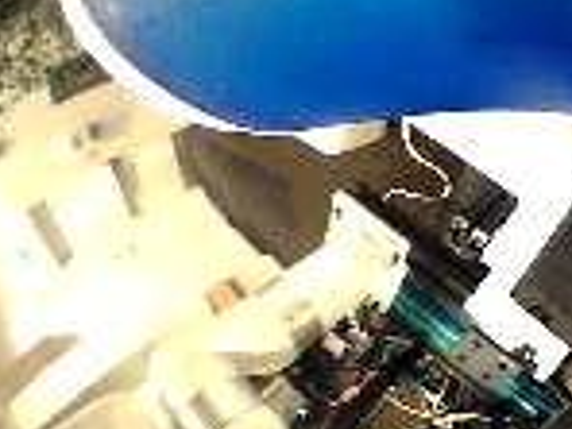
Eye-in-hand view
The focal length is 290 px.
How far away from the viewer does the spot at pixel 295,345 sit? I need it in millimetres. Answer in JSON. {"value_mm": 326}
Estimate the distance between the camera and the spot at pixel 218,229. I need it in millimetres. Answer in JSON. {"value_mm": 3255}
The spot at pixel 345,303 and the spot at pixel 245,287: which is further from the camera? Answer in JSON. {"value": "spot at pixel 245,287"}
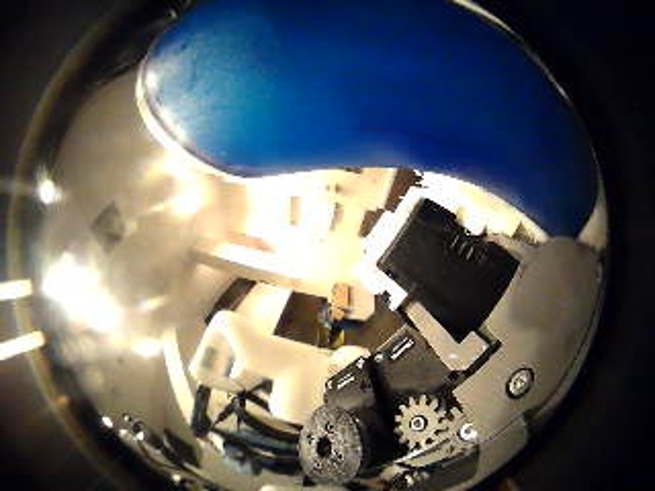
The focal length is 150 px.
How far away from the viewer does the spot at pixel 265,269 sit? I need it in millimetres. Answer in JSON. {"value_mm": 2693}
Estimate the distance between the camera and the spot at pixel 279,230. I need it in millimetres. Answer in JSON. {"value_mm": 3399}
The spot at pixel 355,228 and the spot at pixel 371,185: which is further from the camera? Answer in JSON. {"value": "spot at pixel 355,228"}
